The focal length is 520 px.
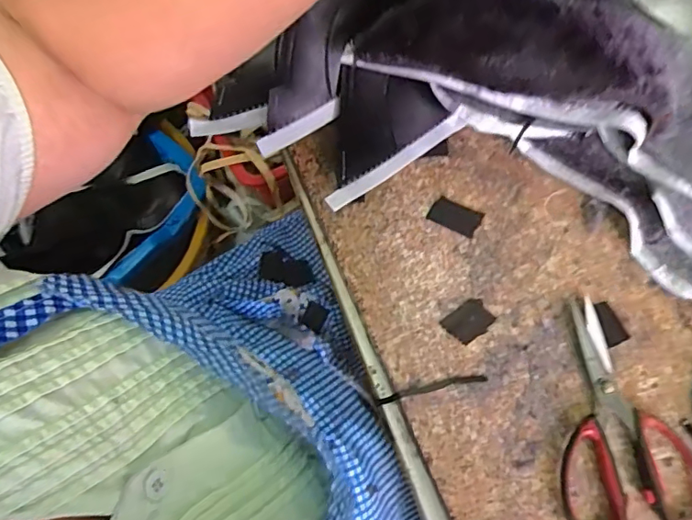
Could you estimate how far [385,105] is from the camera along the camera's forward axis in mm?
487

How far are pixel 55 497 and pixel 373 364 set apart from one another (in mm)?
292

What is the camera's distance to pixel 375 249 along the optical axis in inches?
18.16

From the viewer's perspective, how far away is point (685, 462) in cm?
41.3

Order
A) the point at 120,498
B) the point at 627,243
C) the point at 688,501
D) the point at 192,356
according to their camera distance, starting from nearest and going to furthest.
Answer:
the point at 120,498
the point at 192,356
the point at 688,501
the point at 627,243

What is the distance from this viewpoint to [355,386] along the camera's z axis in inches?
19.79

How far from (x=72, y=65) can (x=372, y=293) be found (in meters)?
0.276

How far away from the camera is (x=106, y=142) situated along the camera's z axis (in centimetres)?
30.1

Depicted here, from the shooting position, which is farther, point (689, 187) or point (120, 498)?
point (689, 187)

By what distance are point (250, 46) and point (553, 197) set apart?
318 mm

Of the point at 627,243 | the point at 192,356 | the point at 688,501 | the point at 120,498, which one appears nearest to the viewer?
the point at 120,498

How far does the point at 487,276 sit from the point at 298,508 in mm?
270

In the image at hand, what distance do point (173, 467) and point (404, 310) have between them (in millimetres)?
251

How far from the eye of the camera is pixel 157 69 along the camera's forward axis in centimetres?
26.9

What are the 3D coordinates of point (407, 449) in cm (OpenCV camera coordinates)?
(5.2, 16.1, 44.1)

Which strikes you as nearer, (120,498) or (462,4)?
(120,498)

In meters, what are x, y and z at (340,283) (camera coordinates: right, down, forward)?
(-0.006, 0.022, 0.486)

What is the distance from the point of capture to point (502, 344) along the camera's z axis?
439mm

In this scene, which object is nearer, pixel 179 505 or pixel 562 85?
pixel 179 505

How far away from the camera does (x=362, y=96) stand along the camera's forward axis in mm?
485

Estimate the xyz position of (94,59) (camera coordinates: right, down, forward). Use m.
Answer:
(-0.126, -0.101, 0.260)

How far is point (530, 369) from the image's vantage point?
43.2 centimetres

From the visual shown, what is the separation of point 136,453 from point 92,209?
856 mm
